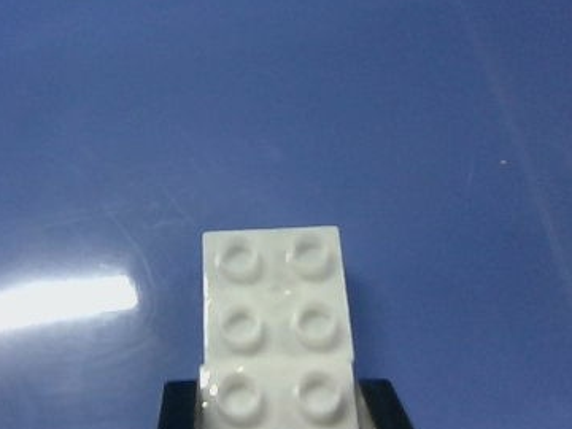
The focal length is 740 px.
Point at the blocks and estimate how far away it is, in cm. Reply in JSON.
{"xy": [282, 336], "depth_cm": 16.0}
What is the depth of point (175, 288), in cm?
18.9
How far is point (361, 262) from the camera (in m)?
0.190
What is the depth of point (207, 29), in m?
0.233
